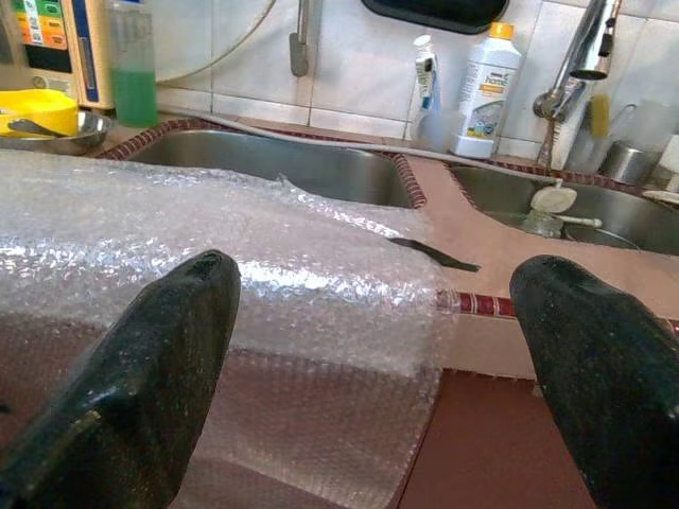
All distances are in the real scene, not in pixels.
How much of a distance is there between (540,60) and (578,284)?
0.847 m

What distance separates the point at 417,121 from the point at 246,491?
62.6 cm

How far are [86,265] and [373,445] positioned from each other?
301mm

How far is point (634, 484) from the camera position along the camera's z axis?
62 mm

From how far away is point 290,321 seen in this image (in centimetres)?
33.5

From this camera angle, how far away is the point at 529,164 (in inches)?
32.07

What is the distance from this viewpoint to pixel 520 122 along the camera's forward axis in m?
0.829

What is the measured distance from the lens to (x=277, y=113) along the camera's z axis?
82.9cm

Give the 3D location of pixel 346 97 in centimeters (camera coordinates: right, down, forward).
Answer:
(1.6, -29.3, 81.6)

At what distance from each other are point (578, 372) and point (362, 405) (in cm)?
33.1

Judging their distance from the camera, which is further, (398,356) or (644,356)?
(398,356)

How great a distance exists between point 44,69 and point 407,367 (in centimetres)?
67.0

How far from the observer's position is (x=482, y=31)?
74.5 cm

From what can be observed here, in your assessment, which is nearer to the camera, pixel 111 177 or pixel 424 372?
pixel 424 372

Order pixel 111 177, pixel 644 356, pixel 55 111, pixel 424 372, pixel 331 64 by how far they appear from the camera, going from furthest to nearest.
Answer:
pixel 331 64 > pixel 55 111 > pixel 111 177 > pixel 424 372 > pixel 644 356

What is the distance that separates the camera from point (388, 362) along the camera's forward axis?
356 mm

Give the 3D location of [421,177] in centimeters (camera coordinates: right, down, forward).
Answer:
(12.7, -11.0, 65.0)

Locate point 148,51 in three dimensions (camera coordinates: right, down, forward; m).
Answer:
(-0.280, -0.294, 0.628)

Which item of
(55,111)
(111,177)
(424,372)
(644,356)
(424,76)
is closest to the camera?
(644,356)

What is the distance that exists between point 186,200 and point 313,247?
0.131m

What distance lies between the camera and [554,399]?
0.084 meters

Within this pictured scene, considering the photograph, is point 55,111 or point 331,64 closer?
point 55,111

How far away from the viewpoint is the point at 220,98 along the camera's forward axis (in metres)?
0.814
